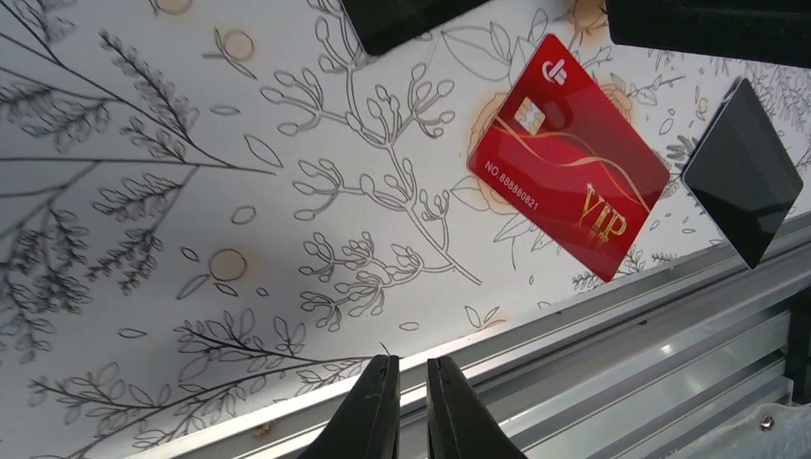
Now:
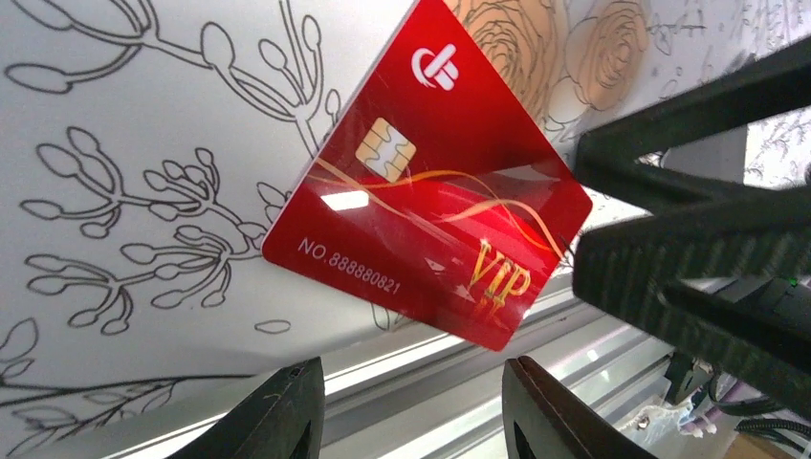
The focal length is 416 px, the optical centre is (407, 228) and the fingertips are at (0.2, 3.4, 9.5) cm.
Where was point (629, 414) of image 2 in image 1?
[744, 412]
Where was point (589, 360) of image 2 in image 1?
[670, 354]
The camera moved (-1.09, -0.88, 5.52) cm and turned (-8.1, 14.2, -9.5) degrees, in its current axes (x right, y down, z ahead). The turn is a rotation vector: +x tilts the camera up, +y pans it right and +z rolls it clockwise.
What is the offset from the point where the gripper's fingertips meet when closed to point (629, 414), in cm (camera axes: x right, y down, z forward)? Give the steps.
In image 1: (744, 412)
Lens distortion: small
Corrected for the turn = (744, 412) rotated by (8.1, -14.2, 9.5) degrees = (565, 361)
Disparity in x = 565 − 629 = -64 px
Pixels from centre = 565 − 407 = 158 px
Depth = (focal length × move right − pixels from centre × move ahead) ÷ disparity = (416 × (-1.09) − 158 × 5.52) ÷ (-64) = (-453.44 − 872.16) ÷ (-64) = -1325.6 ÷ (-64) = 20.7 cm
Right of the camera ≈ 11.3 cm
Down from the camera ≈ 9.4 cm
Offset = (right, down, depth) − fingertips = (11.3, 9.4, 20.7) − (0.2, 3.4, 9.5) = (11.1, 6.0, 11.2) cm
Would the fingertips close on that exact spot? no
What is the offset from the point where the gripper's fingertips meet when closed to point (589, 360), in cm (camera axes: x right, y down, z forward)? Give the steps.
In image 1: (670, 354)
Lens distortion: small
Corrected for the turn = (670, 354) rotated by (8.1, -14.2, 9.5) degrees = (521, 310)
Disparity in x = 521 − 589 = -68 px
Pixels from centre = 521 − 407 = 114 px
Depth = (focal length × move right − pixels from centre × move ahead) ÷ disparity = (416 × (-1.09) − 114 × 5.52) ÷ (-68) = (-453.44 − 629.28) ÷ (-68) = -1082.72 ÷ (-68) = 15.9 cm
Right of the camera = (x − centre x) × depth ÷ focal length = (589 − 407) × 15.9 ÷ 416 = 7.0 cm
Down from the camera = (y − centre y) × depth ÷ focal length = (360 − 228) × 15.9 ÷ 416 = 5.0 cm
Offset = (right, down, depth) − fingertips = (7.0, 5.0, 15.9) − (0.2, 3.4, 9.5) = (6.8, 1.6, 6.4) cm
Would the fingertips close on that exact spot? no
